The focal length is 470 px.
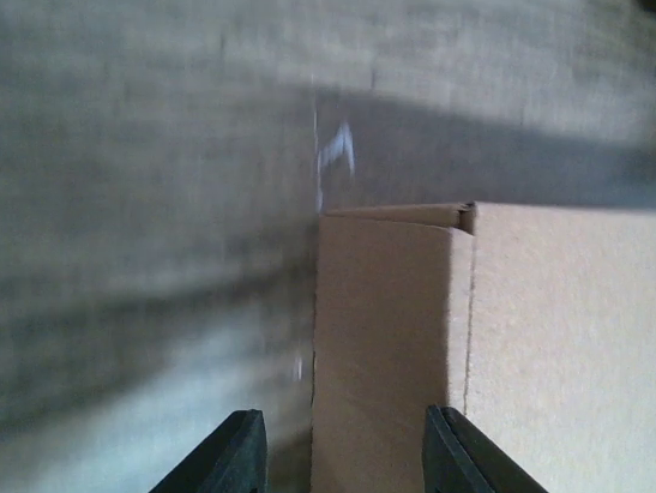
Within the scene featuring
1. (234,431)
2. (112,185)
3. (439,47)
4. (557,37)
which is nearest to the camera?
(234,431)

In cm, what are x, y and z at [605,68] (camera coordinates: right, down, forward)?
(12.1, -7.7, 20.2)

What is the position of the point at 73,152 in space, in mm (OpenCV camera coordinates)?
(-52, -19, 98)

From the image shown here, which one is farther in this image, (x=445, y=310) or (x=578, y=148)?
(x=578, y=148)

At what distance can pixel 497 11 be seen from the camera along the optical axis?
16.2 centimetres

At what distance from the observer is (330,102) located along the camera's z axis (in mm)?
129

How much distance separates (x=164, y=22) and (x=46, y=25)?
23 mm

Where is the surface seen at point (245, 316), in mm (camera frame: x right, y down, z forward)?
(-21, 18, 121)

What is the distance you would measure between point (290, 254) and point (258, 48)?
5.2 cm

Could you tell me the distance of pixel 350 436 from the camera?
0.386 ft

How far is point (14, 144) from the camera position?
0.302ft

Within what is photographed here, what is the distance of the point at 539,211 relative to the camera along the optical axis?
4.04 inches

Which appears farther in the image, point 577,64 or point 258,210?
point 577,64

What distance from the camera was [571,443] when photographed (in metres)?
0.119

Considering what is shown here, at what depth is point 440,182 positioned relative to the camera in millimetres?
155

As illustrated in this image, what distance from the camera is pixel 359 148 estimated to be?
0.136m

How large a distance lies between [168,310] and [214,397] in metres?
0.026

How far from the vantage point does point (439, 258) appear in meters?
0.091

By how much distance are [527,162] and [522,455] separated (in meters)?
0.113

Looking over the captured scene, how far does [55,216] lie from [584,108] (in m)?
0.199

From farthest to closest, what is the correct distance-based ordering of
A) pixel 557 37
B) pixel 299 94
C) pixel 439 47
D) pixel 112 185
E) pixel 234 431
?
pixel 557 37 > pixel 439 47 > pixel 299 94 > pixel 112 185 > pixel 234 431

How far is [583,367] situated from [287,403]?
0.080 meters

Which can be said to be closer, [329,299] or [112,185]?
[112,185]
